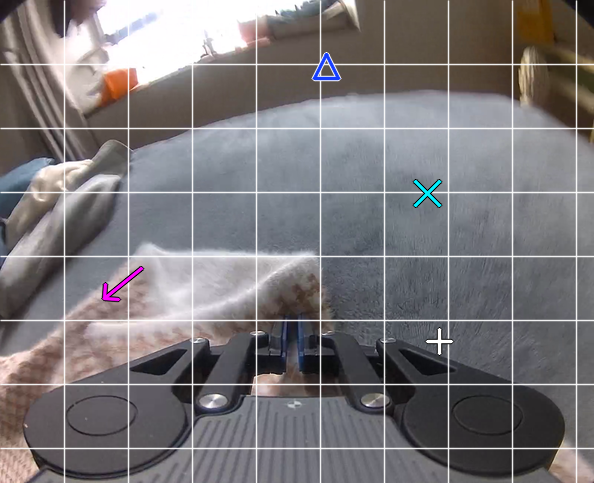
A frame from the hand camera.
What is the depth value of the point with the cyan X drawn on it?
It's about 203 millimetres away.

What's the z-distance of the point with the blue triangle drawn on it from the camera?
I'd estimate 905 millimetres.

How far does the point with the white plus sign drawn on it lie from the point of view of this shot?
Approximately 124 millimetres.

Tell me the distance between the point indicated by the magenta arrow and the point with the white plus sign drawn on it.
Roughly 219 millimetres.

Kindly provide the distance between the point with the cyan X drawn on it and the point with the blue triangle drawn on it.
Roughly 983 millimetres in a straight line.

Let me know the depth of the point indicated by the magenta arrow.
Its depth is about 167 millimetres.

